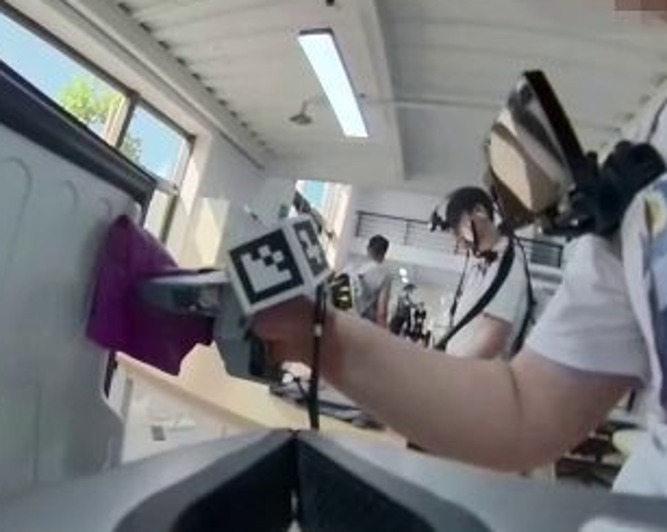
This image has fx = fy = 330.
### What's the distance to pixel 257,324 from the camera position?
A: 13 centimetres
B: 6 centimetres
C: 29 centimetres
C

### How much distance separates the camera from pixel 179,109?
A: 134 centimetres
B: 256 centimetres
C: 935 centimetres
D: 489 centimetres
B

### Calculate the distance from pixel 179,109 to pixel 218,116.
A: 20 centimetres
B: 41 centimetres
B

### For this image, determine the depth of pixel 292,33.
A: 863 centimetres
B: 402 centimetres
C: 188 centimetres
C

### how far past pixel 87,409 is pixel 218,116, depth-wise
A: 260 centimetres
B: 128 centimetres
A

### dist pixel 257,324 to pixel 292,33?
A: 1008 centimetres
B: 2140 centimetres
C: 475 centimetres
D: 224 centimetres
D

